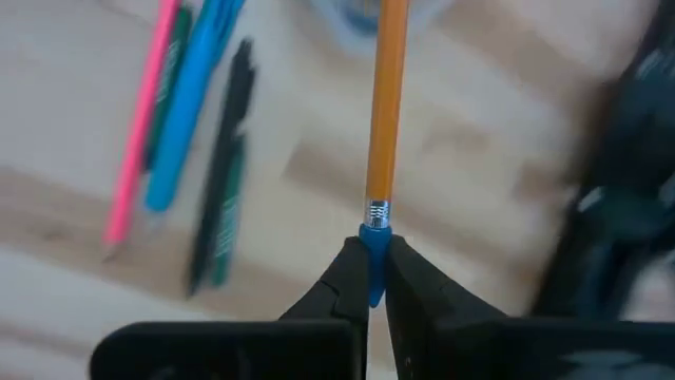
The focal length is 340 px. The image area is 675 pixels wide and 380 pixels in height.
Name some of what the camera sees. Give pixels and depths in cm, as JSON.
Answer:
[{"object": "orange pencil", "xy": [385, 100], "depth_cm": 9.0}, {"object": "pink pen", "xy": [142, 121], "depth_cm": 17.5}]

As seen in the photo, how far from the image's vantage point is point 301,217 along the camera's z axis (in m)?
0.208

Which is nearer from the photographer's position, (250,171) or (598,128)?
(250,171)

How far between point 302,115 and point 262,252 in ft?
0.276

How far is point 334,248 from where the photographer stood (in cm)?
21.5

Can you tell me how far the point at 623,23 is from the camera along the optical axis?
0.263 m

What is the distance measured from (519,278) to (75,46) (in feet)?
1.026

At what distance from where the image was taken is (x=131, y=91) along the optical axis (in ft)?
0.579

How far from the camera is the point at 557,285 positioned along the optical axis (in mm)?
254

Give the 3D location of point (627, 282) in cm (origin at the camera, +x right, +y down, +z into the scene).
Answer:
(21.8, 6.8, 25.7)

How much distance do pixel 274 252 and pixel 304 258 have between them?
0.018m

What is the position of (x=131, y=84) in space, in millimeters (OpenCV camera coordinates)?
(-107, -55, 176)

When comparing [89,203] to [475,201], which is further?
[475,201]

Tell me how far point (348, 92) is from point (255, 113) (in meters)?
0.057

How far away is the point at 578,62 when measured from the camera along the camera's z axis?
255mm

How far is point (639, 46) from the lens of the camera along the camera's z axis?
0.270 metres

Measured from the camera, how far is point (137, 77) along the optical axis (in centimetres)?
17.7

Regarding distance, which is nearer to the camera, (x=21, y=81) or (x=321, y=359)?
(x=321, y=359)
